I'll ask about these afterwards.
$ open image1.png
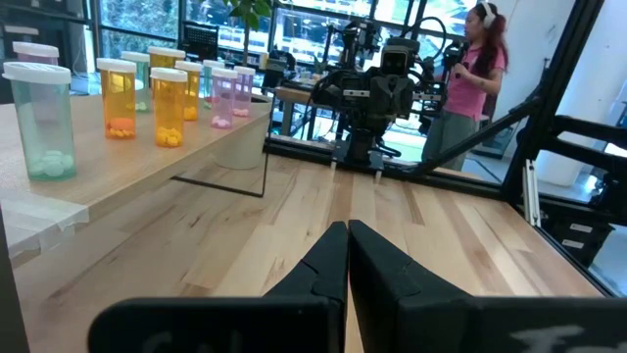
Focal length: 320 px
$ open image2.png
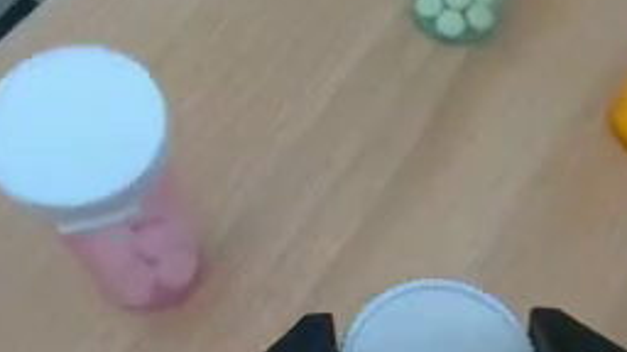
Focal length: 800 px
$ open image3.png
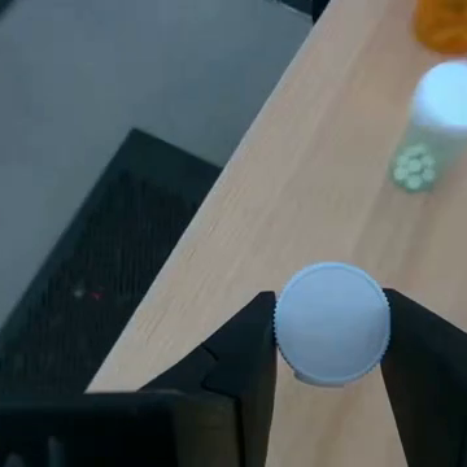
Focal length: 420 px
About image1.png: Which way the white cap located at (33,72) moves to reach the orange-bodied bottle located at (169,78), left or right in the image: right.
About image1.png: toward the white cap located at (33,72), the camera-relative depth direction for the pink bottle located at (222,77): closer
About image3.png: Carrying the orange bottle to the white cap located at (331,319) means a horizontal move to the left in the frame.
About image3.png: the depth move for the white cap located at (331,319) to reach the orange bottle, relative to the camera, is farther
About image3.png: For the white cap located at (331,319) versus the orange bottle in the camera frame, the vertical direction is down.
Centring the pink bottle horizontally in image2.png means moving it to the right.
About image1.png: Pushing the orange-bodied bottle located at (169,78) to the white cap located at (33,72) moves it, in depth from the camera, closer
